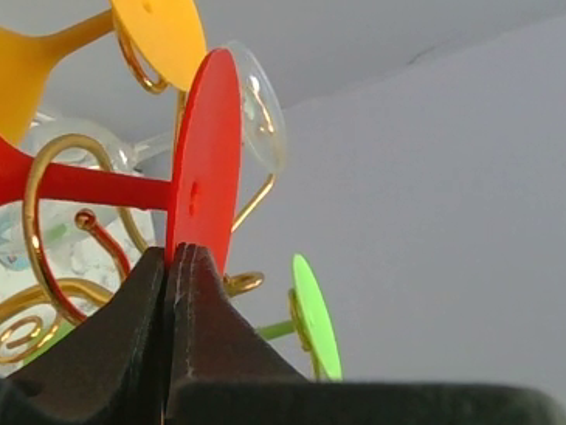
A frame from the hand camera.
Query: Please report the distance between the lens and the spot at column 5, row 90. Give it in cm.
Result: 25.6cm.
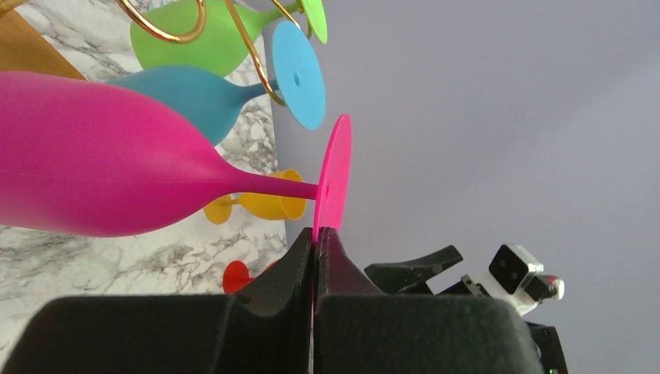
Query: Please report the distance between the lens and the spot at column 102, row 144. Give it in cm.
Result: 14.1cm.
